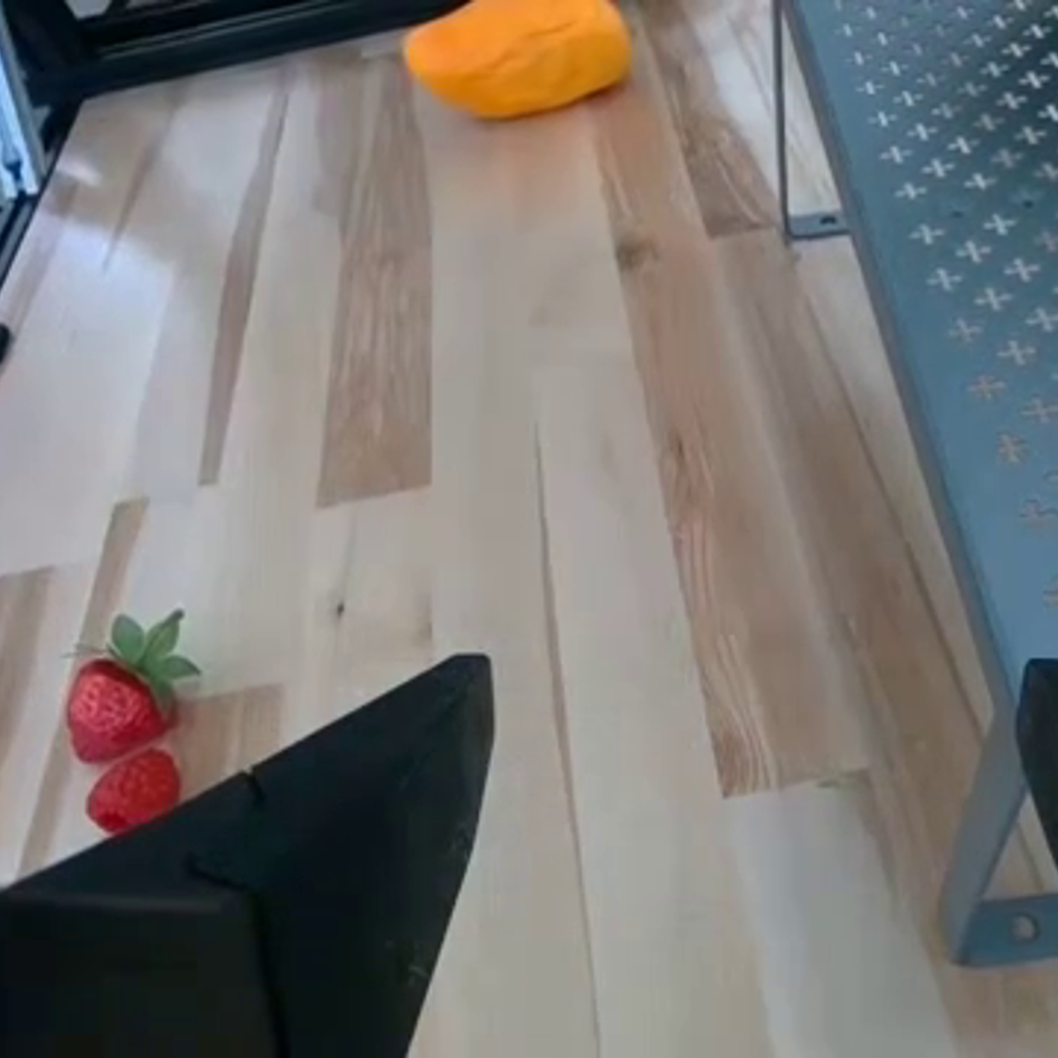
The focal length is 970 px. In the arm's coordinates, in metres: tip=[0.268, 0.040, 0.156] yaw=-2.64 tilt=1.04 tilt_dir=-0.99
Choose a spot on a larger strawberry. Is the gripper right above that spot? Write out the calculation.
Larger strawberry: pixel (121, 692)
Spot straight below the gripper: (813, 1030)
Offset right in the picture ≈ -0.208 m
Offset up in the picture ≈ 0.097 m
Picture right, in the arm's axes = (cos(yaw), sin(yaw)) = (cos(-2.64), sin(-2.64)) = (-0.877, -0.481)
Picture up, in the arm's axes = (-sin(yaw), cos(yaw)) = (0.481, -0.877)
Move = offset right × picture right + offset up × picture up = -0.208 × (-0.877, -0.481) + 0.097 × (0.481, -0.877) = (0.229, 0.015) m
Goal = tip + move = (0.268, 0.040) + (0.229, 0.015) = (0.497, 0.055) m
Length of the move = √(0.229² + 0.015²) = 0.229 m
Lined up (within 0.02 m)? 0.229 ≥ 0.02, so no
